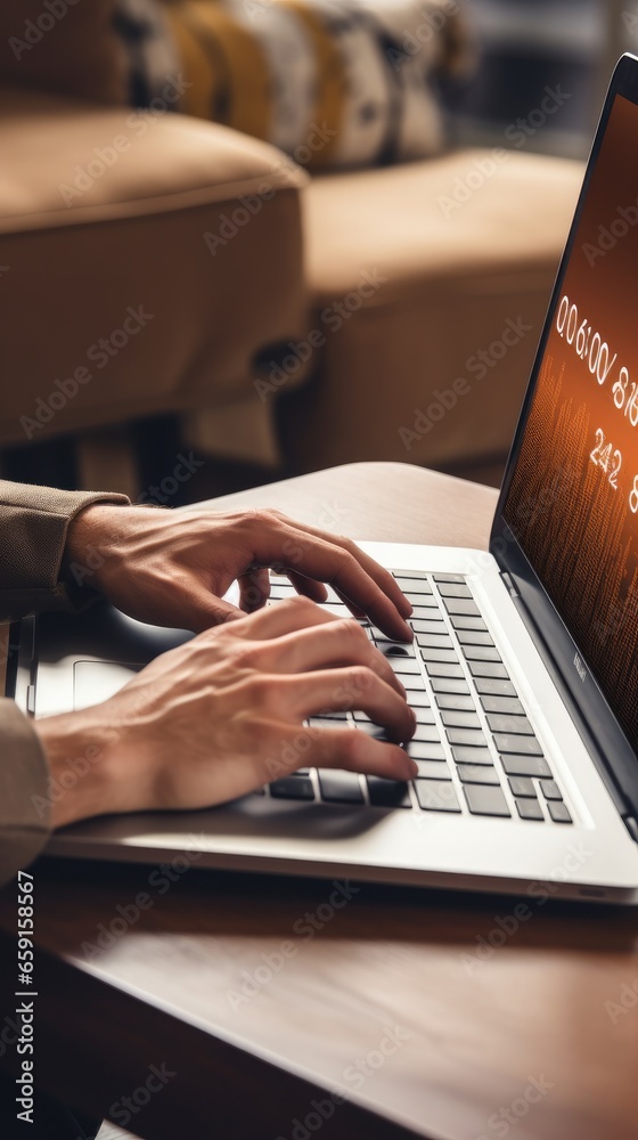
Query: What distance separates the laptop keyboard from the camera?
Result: 1.224 meters
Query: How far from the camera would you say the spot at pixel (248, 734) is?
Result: 1.090 meters
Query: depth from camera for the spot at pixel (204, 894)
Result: 1.049 meters
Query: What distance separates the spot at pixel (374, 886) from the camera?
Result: 1.066 meters
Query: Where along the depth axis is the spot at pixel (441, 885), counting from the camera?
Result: 1.058 meters
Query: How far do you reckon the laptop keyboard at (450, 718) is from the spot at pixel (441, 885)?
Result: 0.185 meters
